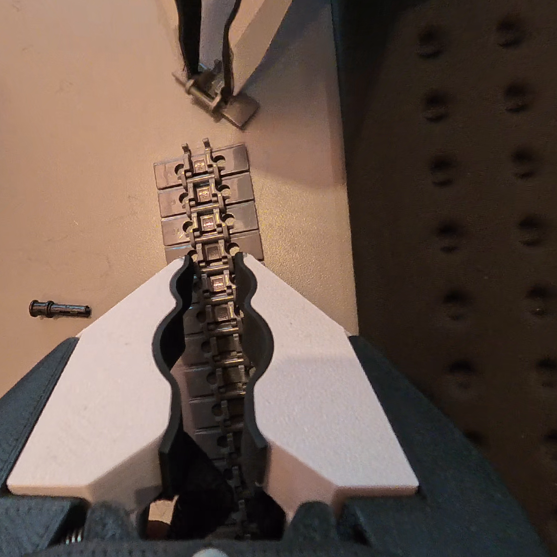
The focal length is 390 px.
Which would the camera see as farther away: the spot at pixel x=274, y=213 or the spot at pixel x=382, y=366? The spot at pixel x=274, y=213.
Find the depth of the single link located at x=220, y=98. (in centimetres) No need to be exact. 16 cm.
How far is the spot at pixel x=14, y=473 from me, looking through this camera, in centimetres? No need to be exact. 6 cm.
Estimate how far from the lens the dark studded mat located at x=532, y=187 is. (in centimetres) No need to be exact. 14 cm.
